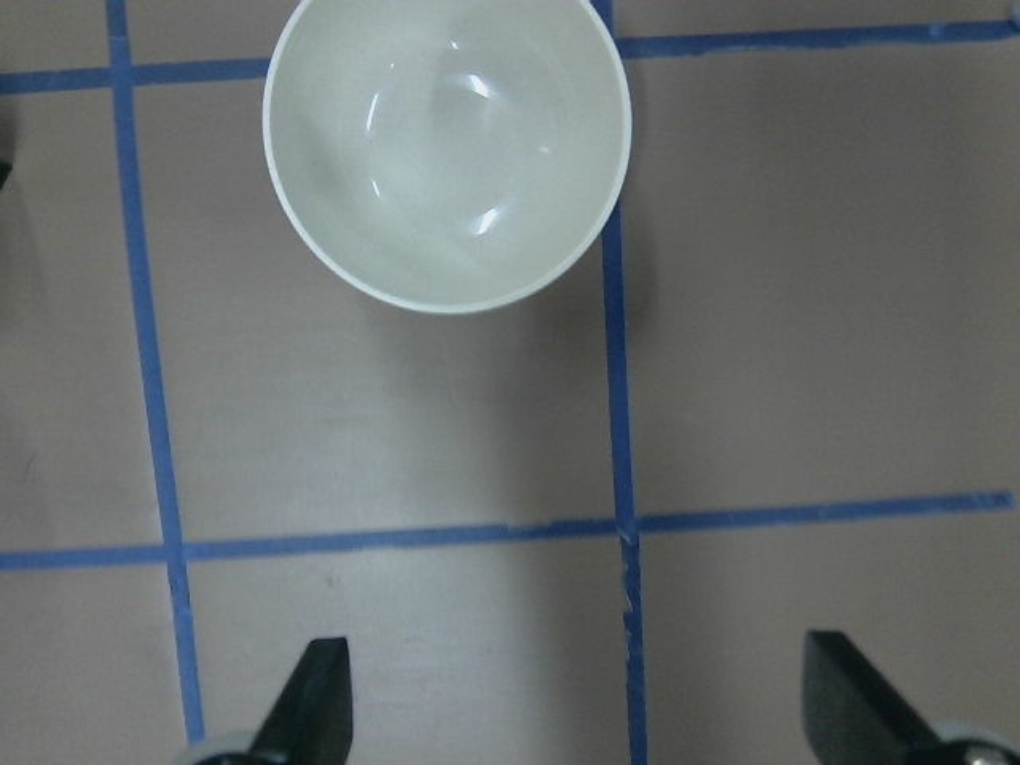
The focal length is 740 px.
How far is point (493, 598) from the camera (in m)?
0.400
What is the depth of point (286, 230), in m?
0.378
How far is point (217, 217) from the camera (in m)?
0.375
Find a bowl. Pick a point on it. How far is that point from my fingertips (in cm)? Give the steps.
Where the fingertips would meet: at (571, 650), depth: about 16.0 cm
Bowl: at (448, 136), depth: about 37.0 cm
Ahead = object depth - fingertip depth = 37.0 - 16.0 = 21.0 cm
Right of the fingertips: about -4.5 cm
Down from the fingertips: about -18.2 cm
Distance = sqrt(ahead^2 + right^2 + down^2) = sqrt(21.0^2 + (-4.5)^2 + (-18.2)^2) = 28.2 cm
